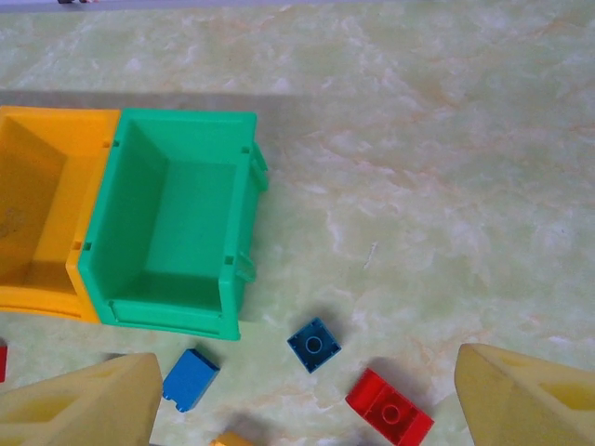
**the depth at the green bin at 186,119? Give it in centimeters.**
30.1 cm

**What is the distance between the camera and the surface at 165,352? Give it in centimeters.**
32.3 cm

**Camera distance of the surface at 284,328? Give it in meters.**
0.318 m

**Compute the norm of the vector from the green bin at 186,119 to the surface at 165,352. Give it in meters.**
0.205 m

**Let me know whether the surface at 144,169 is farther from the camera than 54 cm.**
No

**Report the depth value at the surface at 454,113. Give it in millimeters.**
363 mm

